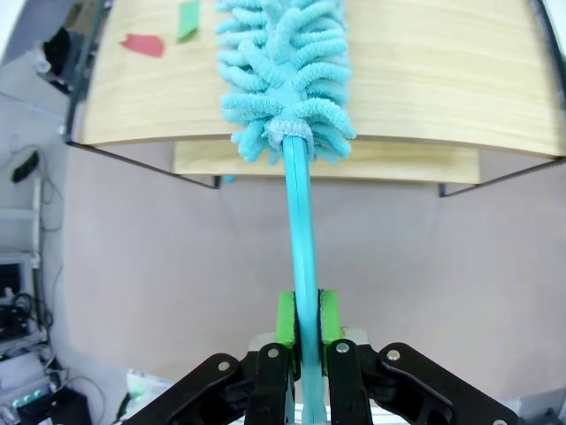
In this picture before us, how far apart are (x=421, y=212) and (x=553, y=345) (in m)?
0.424

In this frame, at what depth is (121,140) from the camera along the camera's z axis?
223mm

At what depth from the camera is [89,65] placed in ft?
0.759

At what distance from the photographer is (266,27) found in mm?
140

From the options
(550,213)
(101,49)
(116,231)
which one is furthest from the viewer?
(116,231)

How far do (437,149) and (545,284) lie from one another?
0.395 metres

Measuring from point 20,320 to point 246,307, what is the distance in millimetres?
1883

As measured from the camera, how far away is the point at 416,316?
1.675ft

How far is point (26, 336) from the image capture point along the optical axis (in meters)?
1.456

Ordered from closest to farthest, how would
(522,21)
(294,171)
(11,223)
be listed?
(294,171) → (522,21) → (11,223)

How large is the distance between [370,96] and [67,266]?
0.739 m

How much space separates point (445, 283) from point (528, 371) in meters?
0.295

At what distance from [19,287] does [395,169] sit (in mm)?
2205

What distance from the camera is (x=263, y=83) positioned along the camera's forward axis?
13.7cm

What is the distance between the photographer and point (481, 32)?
0.184 meters

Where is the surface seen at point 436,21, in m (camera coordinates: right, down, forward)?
(0.111, -0.147, 0.190)

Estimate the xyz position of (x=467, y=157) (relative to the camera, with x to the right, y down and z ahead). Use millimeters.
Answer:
(222, -76, 352)

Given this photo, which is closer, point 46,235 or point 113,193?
point 113,193

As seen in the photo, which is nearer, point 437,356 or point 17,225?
point 437,356

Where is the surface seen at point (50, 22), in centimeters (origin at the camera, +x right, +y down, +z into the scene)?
(-197.0, -162.3, 175.7)

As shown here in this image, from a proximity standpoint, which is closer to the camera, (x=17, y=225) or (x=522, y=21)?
(x=522, y=21)

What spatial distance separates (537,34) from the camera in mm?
175

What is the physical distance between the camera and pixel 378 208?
0.527 metres
